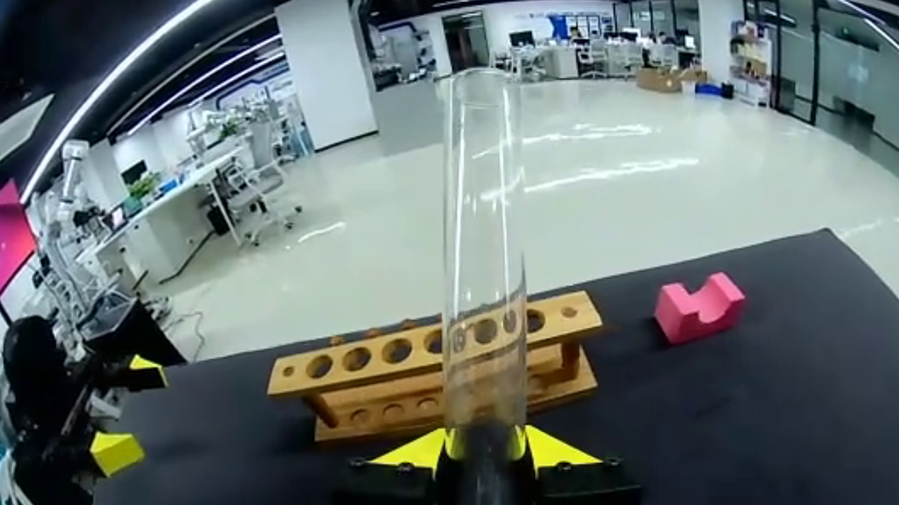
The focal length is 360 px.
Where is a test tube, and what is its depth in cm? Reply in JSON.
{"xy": [481, 194], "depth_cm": 10.0}
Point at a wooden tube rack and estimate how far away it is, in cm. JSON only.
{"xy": [335, 376], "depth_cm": 22.0}
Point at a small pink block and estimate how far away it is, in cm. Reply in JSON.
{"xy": [685, 317], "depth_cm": 28.1}
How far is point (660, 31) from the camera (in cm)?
476.0
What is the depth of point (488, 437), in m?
0.092
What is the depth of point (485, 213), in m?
0.099
